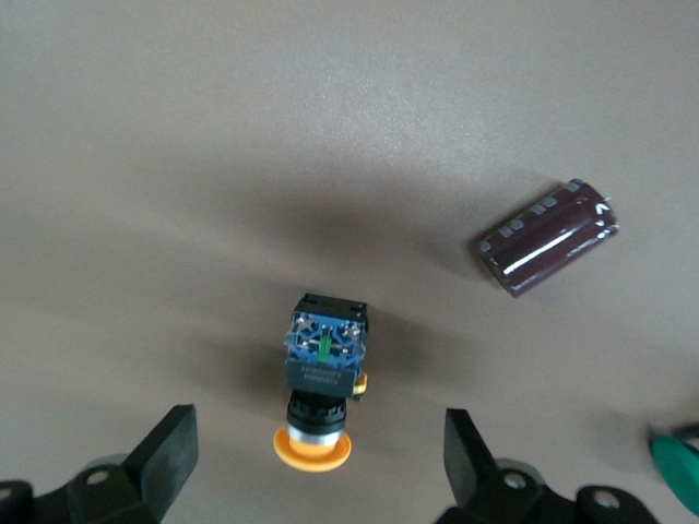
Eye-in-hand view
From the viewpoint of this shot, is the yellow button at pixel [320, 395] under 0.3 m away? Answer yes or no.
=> yes
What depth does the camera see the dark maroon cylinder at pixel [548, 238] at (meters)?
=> 0.18 m
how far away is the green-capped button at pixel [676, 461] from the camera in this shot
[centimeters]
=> 21 cm
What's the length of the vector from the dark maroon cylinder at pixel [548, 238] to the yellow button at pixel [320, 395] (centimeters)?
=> 12 cm
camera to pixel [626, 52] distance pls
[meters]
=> 0.18 m
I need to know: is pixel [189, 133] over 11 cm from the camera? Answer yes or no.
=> yes
